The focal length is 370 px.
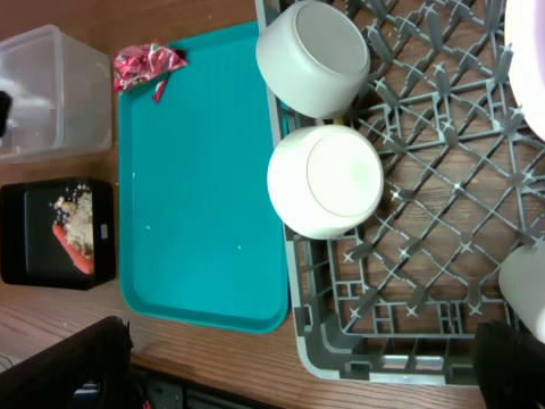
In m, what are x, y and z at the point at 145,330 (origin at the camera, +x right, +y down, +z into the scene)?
(-0.200, 0.200, 0.603)

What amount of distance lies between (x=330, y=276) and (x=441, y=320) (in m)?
0.128

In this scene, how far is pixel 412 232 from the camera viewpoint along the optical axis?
397mm

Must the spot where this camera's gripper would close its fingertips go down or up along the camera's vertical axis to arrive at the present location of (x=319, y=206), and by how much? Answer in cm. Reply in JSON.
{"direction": "up", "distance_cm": 3.3}

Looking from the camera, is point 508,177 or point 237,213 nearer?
point 508,177

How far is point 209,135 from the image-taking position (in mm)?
541

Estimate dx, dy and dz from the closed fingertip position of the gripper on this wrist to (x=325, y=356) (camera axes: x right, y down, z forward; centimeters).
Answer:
(4.7, 12.0, 27.8)

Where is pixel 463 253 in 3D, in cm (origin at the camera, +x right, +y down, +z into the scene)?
(20.1, 5.2, 37.1)

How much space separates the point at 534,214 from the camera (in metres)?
0.336

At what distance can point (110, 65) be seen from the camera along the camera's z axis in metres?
0.645

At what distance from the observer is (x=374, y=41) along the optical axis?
1.166 ft

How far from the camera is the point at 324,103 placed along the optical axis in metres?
0.353

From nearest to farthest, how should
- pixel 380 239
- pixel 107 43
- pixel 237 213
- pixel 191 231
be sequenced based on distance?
1. pixel 380 239
2. pixel 237 213
3. pixel 191 231
4. pixel 107 43

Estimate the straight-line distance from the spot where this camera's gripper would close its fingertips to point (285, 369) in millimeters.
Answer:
425

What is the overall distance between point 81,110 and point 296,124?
370 millimetres

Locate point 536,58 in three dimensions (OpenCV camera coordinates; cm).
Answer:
(21.3, -11.8, 27.8)

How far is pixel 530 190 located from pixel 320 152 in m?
0.207

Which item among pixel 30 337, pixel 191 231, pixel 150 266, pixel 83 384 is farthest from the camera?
pixel 30 337

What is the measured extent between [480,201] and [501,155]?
0.051 m

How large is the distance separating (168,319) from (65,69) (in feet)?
1.309

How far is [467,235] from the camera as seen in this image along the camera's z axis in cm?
36.8

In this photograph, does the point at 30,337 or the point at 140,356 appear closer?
the point at 140,356

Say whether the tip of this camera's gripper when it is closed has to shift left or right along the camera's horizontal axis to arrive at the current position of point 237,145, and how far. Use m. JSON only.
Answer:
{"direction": "left", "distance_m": 0.054}

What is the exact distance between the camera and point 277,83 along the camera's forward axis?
0.348 meters

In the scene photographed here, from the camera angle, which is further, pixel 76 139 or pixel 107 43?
pixel 107 43

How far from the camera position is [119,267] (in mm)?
630

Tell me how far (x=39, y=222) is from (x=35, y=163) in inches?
4.55
